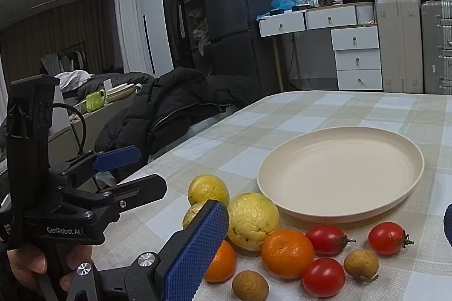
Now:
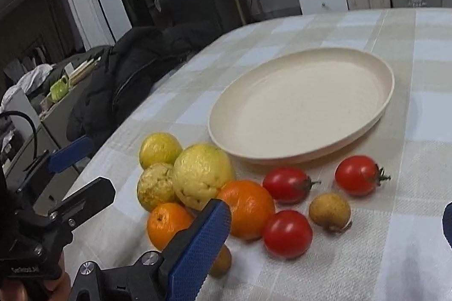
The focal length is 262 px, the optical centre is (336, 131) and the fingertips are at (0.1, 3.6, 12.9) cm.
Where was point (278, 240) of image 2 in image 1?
[315, 282]
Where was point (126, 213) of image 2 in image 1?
[160, 236]
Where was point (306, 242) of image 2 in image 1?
[338, 286]
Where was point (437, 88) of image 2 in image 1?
out of view
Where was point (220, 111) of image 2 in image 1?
[268, 168]
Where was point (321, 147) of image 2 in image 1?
[358, 213]
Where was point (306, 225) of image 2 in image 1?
[341, 271]
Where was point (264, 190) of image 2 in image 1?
[308, 240]
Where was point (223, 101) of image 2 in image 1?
[270, 160]
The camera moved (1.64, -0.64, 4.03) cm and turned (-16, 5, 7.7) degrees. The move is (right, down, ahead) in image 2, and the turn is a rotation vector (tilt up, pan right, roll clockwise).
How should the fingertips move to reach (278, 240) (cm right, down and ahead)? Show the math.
Match in image 1: (315, 282)
Lens distortion: too large to triangulate
Estimated depth ~ 13.5 cm
Right of the camera ~ -3.2 cm
Down from the camera ~ 6.1 cm
Offset = (right, down, depth) - fingertips = (-3.2, 6.1, 13.5) - (0.1, 3.6, 12.9) = (-3.3, 2.5, 0.6) cm
Between the fingers? no
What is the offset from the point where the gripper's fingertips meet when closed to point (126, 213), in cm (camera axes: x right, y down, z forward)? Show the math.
Match in image 1: (160, 236)
Lens distortion: too large to triangulate
Estimated depth ~ 20.1 cm
Right of the camera ~ -22.3 cm
Down from the camera ~ 8.7 cm
Offset = (right, down, depth) - fingertips = (-22.3, 8.7, 20.1) - (0.1, 3.6, 12.9) = (-22.4, 5.1, 7.2) cm
Between the fingers? no
